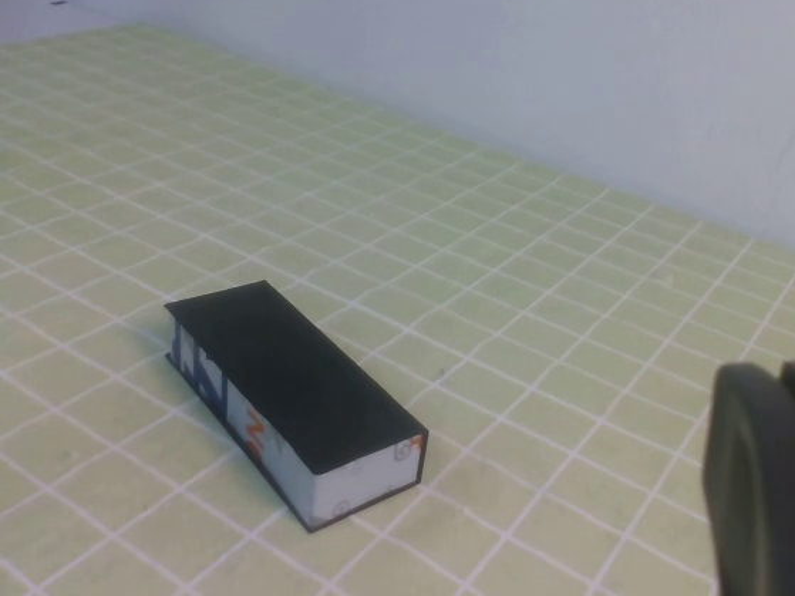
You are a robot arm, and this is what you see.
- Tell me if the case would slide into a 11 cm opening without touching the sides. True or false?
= true
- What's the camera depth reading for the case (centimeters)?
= 46.1
